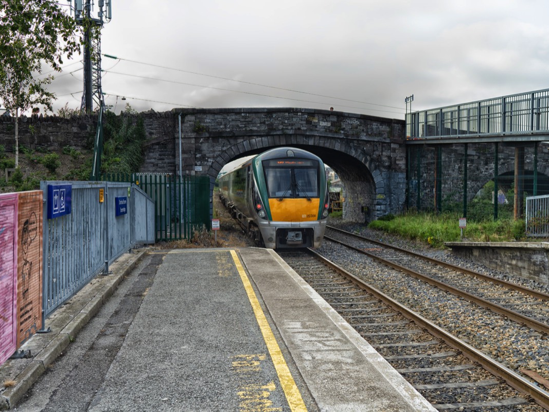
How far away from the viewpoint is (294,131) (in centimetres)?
2280

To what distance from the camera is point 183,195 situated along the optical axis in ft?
49.9

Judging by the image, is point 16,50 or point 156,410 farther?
point 16,50

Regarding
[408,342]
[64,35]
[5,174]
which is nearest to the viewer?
[408,342]

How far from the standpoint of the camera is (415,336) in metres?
6.64

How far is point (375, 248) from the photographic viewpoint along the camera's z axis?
644 inches

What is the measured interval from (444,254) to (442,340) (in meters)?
8.65

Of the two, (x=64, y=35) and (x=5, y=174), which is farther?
(x=5, y=174)

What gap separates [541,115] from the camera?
15895 mm

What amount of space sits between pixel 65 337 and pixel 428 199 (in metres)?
20.9

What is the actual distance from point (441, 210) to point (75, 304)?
18.5 metres

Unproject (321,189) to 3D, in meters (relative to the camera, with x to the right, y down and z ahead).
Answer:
(1.38, -0.48, 14.46)

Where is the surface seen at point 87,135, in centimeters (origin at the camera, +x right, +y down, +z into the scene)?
(-851, -320, 2229)

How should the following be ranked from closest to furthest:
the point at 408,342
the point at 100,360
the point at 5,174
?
the point at 100,360 < the point at 408,342 < the point at 5,174

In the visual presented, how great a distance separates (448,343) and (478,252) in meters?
7.70

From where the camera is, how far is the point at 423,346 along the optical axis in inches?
245

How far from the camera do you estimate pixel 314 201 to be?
564 inches

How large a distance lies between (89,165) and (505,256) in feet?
54.5

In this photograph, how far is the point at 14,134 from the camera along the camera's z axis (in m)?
22.2

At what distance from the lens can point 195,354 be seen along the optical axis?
498 centimetres

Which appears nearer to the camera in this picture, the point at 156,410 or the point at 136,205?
the point at 156,410

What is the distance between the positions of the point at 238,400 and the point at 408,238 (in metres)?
15.6

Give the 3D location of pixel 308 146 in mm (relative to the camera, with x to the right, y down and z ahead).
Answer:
(1670, -2882, 23793)
